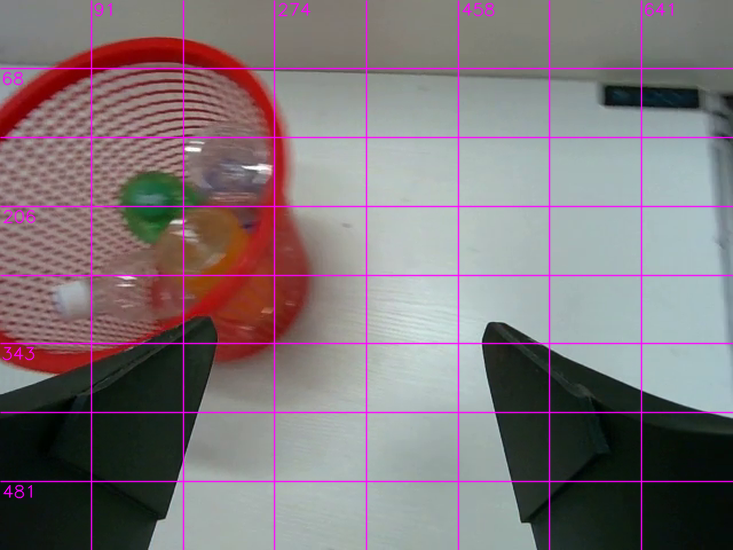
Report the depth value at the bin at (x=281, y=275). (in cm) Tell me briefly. 42.2 cm from the camera.
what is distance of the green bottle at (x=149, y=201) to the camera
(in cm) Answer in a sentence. The depth is 38.6 cm.
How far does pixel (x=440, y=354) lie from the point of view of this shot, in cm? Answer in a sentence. The depth is 45.5 cm.
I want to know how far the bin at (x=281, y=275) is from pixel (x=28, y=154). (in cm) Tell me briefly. Best guess: 23.6 cm.
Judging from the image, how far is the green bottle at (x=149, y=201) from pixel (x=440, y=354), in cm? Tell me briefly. Just about 30.7 cm.
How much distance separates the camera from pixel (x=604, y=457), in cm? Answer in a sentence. It's roughly 7.3 cm from the lens.
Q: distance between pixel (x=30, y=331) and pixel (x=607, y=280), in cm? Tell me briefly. Roughly 52.8 cm.
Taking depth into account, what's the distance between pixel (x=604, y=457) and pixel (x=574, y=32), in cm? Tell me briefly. Around 53.5 cm, point to point.
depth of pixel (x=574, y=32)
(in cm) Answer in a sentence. It's about 47.8 cm away.
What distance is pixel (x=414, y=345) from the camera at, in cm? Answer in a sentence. It's about 46.1 cm away.
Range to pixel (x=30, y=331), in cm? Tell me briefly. Looks like 35.4 cm.
